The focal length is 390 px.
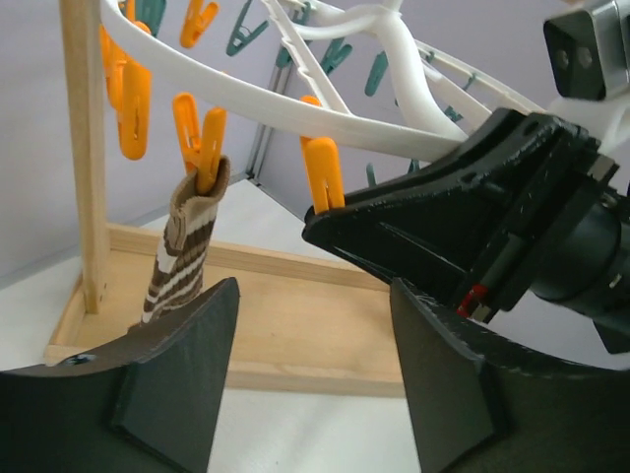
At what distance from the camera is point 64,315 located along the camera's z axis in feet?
1.594

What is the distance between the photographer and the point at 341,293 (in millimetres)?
748

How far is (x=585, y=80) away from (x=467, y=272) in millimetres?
109

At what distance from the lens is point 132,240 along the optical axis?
0.633 metres

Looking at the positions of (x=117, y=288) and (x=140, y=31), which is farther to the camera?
(x=117, y=288)

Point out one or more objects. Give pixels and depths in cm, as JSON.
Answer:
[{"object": "orange pin", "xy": [202, 147], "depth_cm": 21.4}]

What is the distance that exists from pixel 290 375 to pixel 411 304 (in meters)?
0.458

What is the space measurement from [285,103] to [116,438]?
0.152 metres

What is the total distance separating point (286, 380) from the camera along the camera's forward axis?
1.793 ft

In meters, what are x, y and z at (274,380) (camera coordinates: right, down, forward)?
(-0.061, 0.194, 0.543)

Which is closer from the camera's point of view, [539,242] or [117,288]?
[539,242]

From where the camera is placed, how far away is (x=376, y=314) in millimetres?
742

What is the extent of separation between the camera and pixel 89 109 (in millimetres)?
342

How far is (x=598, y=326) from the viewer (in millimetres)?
224

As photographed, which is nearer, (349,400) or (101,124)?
(101,124)

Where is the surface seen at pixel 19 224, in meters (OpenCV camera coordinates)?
(-0.419, -0.026, 0.536)

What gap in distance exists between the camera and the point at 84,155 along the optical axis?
14.88 inches

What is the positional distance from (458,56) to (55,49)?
577mm
